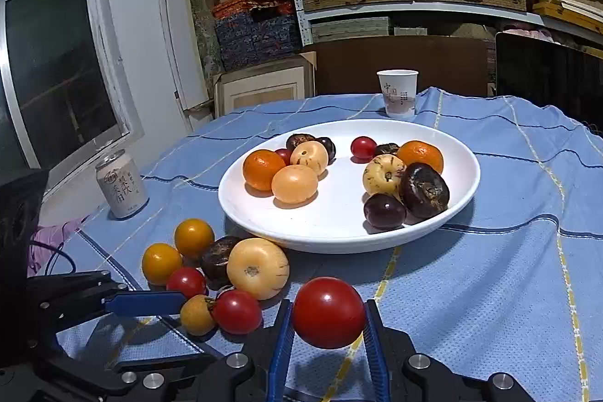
the paper cup vs the plate closest: The plate
the tomato depth estimate: 10.3 centimeters
distance between the tomato at (329,312) and the plate at (460,199): 15.4 centimeters
width (the tomato): 2.9 centimeters
the can at (120,189) to the paper cup at (397,92) dist: 46.2 centimeters
